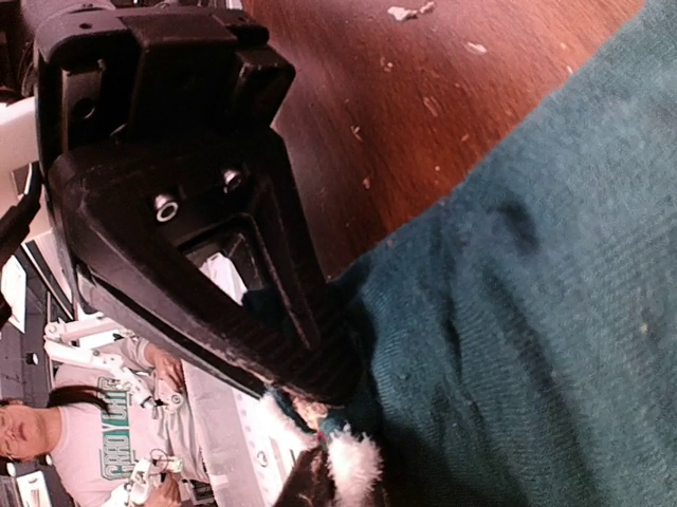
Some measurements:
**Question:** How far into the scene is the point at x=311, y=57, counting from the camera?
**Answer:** 4.7 inches

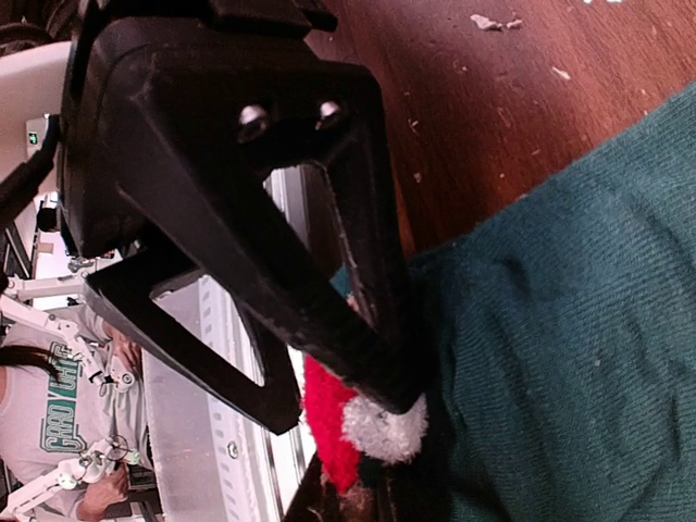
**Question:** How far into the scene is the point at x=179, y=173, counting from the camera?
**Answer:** 1.9 inches

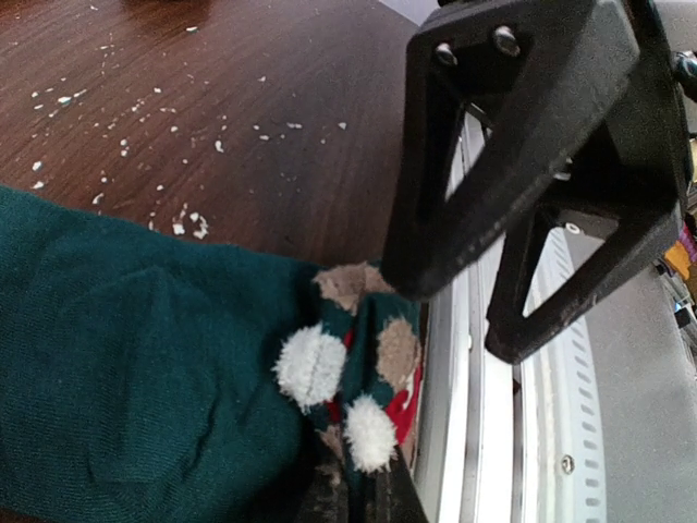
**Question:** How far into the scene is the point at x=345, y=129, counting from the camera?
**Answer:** 7.6 inches

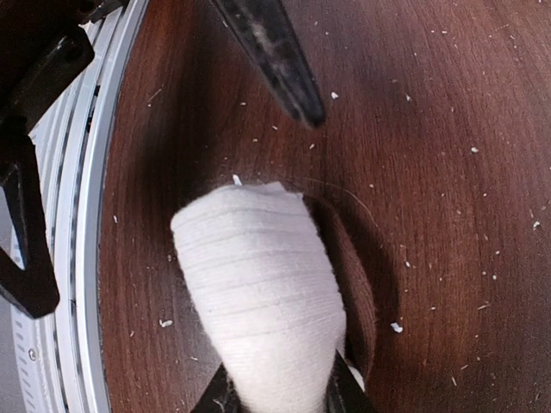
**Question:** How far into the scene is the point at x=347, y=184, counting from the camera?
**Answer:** 4.2 inches

